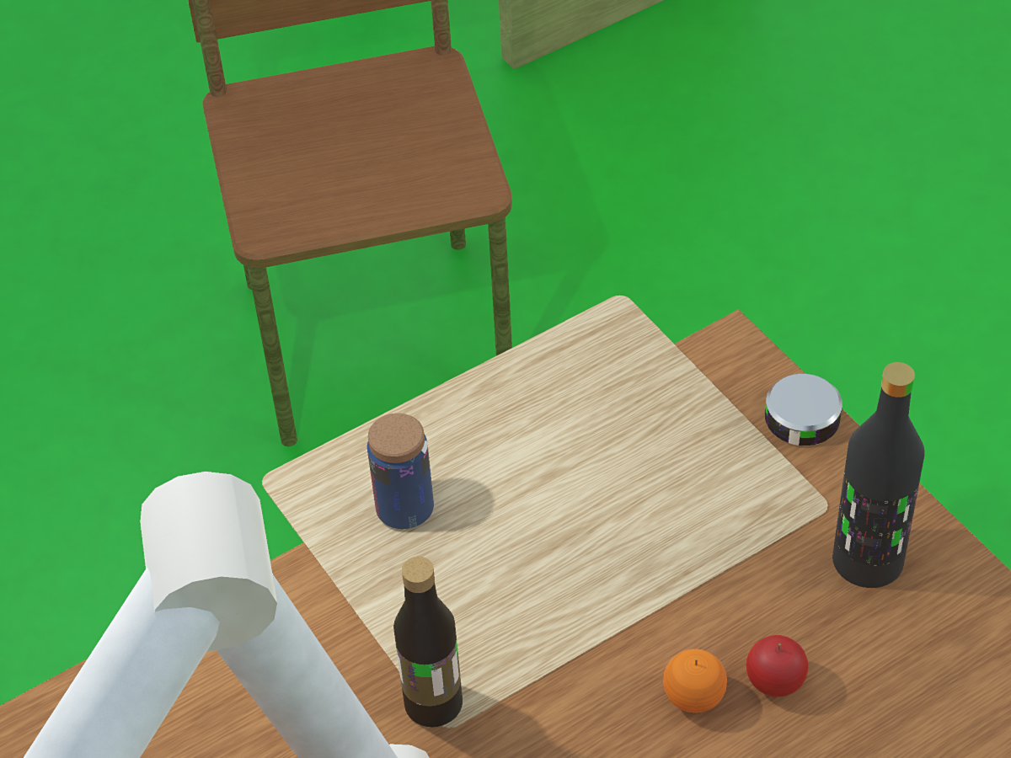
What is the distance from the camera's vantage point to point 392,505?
216.8cm

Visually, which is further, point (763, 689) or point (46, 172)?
point (46, 172)

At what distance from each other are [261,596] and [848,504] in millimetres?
814

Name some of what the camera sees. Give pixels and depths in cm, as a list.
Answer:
- bottle (427, 649): 193.4 cm

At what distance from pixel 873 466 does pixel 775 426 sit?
275 mm

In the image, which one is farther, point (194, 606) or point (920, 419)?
point (920, 419)

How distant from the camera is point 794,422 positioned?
2.242 meters

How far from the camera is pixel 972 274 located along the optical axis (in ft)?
11.855

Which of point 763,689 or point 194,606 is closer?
point 194,606

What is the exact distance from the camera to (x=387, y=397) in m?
3.472

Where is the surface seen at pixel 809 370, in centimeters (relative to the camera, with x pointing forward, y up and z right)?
(347.7, 1.4, 52.5)

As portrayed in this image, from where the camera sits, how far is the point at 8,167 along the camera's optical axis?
389.7 centimetres

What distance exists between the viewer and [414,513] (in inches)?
85.85

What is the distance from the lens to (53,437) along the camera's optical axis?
344.1 centimetres

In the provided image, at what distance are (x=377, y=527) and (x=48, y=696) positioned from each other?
392 mm

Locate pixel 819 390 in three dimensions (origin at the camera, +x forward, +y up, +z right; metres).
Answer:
(2.271, -0.013, 0.354)

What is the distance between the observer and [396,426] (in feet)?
6.991

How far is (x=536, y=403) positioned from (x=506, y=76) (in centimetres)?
181.6
